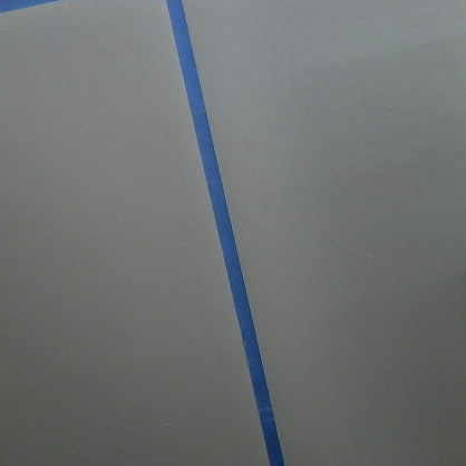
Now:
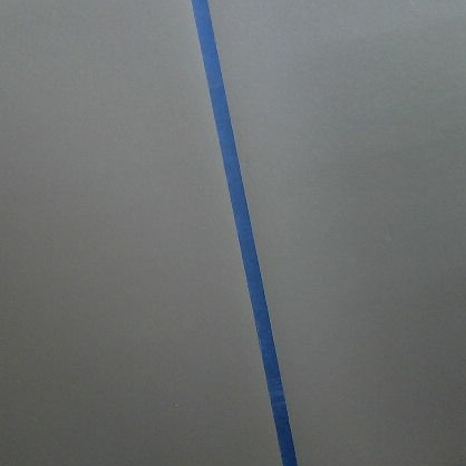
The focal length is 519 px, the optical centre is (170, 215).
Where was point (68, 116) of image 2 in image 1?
[56, 144]
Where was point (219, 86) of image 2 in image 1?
[201, 112]
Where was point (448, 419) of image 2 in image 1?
[434, 432]
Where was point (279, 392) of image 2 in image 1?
[267, 409]
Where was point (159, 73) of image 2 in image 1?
[144, 100]
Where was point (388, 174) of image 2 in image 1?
[368, 193]
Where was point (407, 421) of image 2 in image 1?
[394, 435]
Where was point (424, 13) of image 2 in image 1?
[398, 38]
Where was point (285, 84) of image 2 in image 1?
[266, 109]
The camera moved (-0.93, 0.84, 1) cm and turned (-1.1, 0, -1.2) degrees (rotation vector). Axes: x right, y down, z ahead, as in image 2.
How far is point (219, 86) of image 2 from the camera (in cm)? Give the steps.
Same point in image 1: (201, 112)
Lens distortion: small
With the camera's turn undone = (201, 112) rotated by (1.1, 0, 1.2) degrees = (203, 102)
Shift in x = 203 - 219 = -16 px
Pixels from centre = 203 - 170 = 33 px
Depth = (focal length * move right - pixels from centre * move ahead) / shift = (519 * (-0.93) - 33 * 1) / (-16) = (-482.67 - 33) / (-16) = -515.67 / (-16) = 32.2 cm
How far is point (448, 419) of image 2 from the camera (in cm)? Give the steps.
Same point in image 1: (434, 432)
Lens distortion: small
With the camera's turn undone = (434, 432) rotated by (1.1, 0, 1.2) degrees = (427, 426)
Shift in x = 427 - 448 = -21 px
Pixels from centre = 427 - 170 = 257 px
Depth = (focal length * move right - pixels from centre * move ahead) / shift = (519 * (-0.93) - 257 * 1) / (-21) = (-482.67 - 257) / (-21) = -739.67 / (-21) = 35.2 cm
